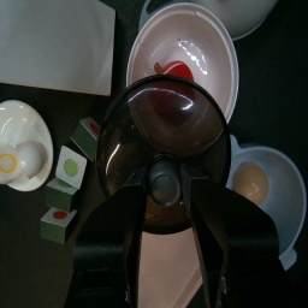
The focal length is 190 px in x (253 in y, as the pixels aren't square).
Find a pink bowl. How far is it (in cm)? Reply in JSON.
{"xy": [182, 48], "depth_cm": 22.9}
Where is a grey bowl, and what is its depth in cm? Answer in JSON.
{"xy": [284, 194], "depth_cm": 25.7}
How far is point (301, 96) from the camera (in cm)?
24.9
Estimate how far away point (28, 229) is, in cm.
30.2
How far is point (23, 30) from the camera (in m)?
0.153
